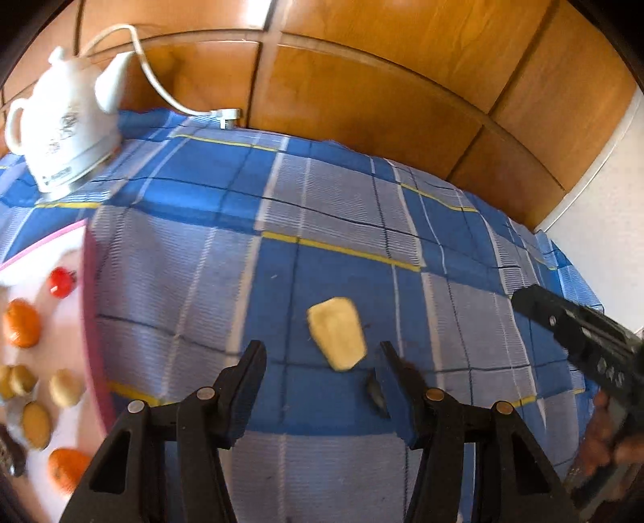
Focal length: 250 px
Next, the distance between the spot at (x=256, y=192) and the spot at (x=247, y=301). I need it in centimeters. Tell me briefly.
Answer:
Estimated: 12.4 cm.
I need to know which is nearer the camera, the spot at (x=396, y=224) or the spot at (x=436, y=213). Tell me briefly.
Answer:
It looks like the spot at (x=396, y=224) is nearer.
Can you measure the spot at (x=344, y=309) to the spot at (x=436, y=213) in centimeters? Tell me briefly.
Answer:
I'd say 25.4 cm.
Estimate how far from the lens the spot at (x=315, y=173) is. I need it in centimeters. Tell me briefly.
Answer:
28.7 cm, roughly.
